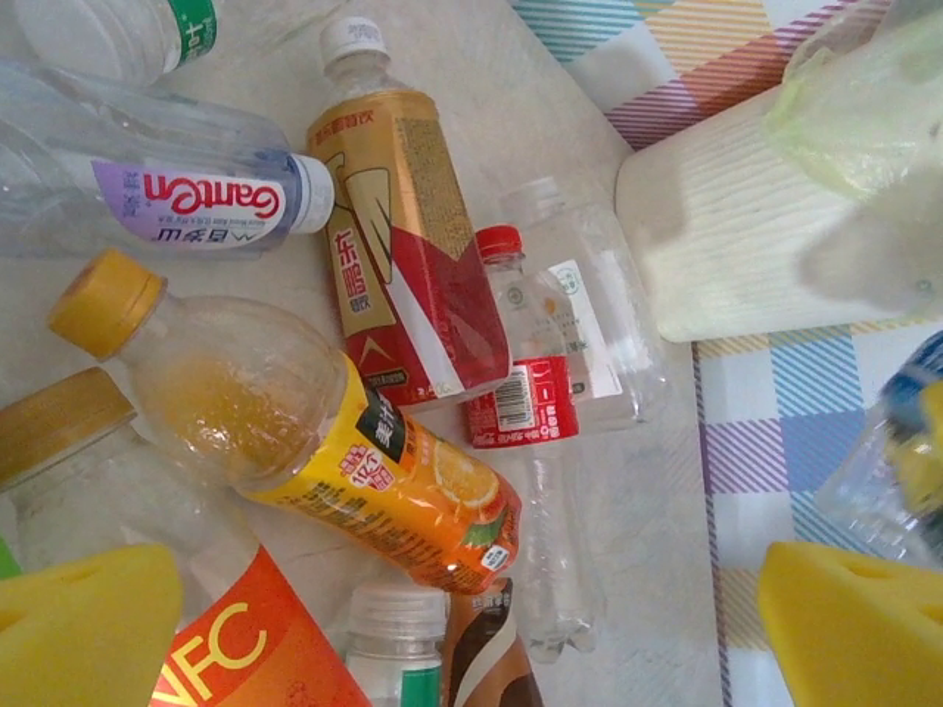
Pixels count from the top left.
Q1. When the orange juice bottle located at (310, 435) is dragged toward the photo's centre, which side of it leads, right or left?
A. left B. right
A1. B

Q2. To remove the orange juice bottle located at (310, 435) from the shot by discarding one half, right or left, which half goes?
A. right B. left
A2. B

